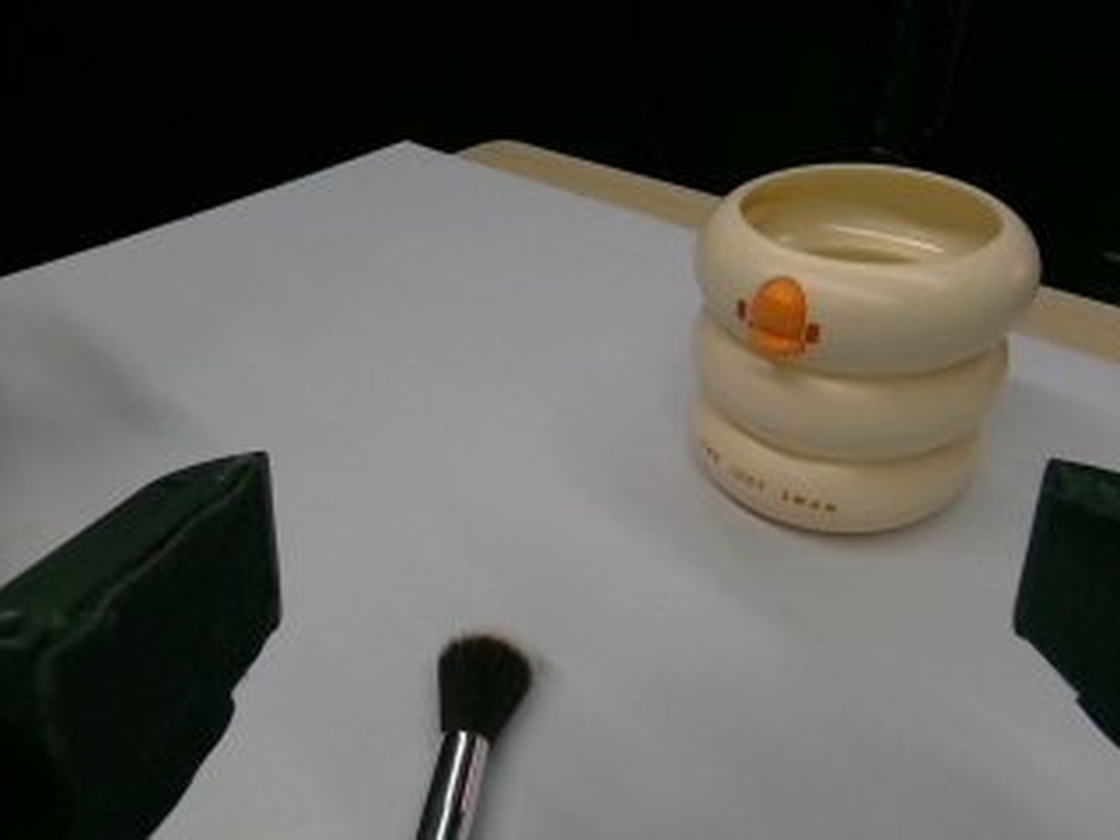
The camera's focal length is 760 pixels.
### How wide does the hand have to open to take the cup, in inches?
3.7 inches.

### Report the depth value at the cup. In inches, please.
8.3 inches.

